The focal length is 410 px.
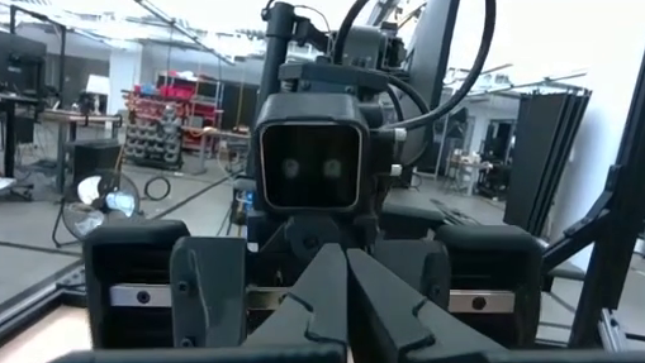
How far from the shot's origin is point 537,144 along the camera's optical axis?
371.2 centimetres

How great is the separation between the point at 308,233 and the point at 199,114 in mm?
5273

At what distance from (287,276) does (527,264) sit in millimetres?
102

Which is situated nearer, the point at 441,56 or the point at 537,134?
the point at 441,56

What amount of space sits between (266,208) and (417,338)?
4.82 inches

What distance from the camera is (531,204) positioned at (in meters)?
3.69

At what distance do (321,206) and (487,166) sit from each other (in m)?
4.76

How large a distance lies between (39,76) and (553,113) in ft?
14.74

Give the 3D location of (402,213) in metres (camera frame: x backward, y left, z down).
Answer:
(-0.850, -0.163, 0.066)

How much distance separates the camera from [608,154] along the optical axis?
141.42 inches

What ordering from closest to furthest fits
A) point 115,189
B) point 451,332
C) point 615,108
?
point 451,332 < point 115,189 < point 615,108

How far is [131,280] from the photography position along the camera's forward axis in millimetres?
171

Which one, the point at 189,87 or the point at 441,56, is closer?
the point at 441,56

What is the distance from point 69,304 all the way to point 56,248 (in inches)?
101.24

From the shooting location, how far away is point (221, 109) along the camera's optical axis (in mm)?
5185

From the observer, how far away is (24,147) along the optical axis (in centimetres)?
381.3

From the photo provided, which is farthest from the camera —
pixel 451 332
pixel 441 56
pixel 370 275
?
pixel 441 56

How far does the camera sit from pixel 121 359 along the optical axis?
0.04 meters

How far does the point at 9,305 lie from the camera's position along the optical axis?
6.324ft

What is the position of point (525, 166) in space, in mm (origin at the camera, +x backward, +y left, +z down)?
(-3748, -1825, -134)

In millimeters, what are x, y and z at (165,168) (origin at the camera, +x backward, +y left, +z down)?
(-5112, 1985, -157)

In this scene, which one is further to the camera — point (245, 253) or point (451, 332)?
point (245, 253)

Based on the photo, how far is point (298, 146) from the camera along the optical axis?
17.1cm
